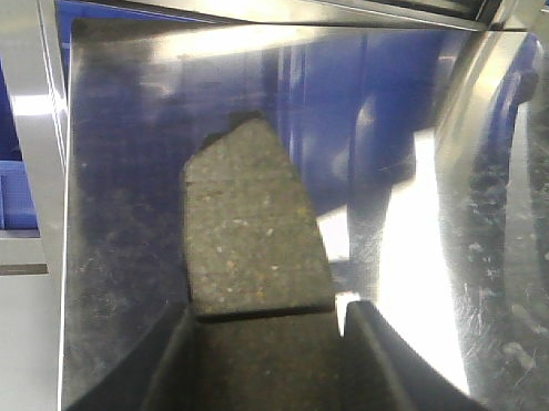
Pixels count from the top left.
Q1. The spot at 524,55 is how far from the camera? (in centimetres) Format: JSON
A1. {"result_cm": 71.2}

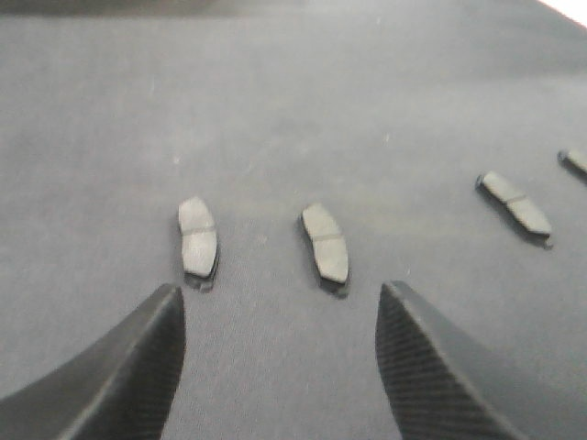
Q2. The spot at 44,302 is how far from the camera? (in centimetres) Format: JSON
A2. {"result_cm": 38.3}

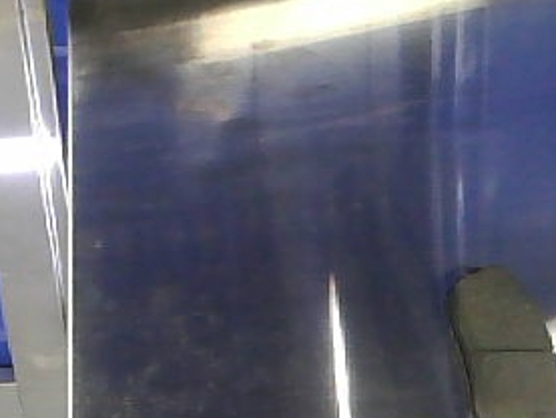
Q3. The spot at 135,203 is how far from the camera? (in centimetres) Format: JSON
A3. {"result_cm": 47.1}

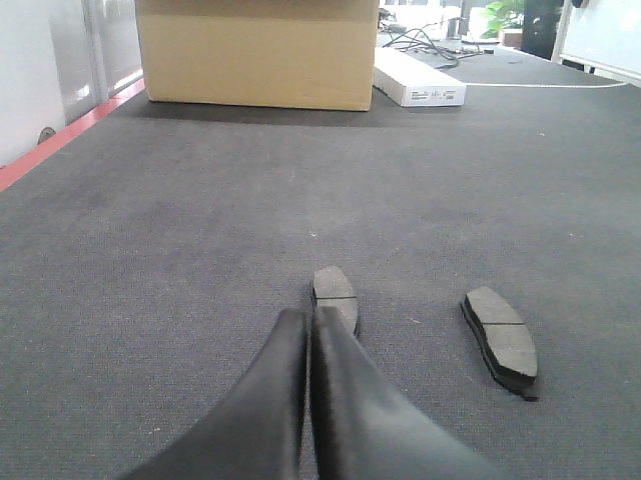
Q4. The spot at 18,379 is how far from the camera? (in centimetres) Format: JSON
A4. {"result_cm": 32.5}

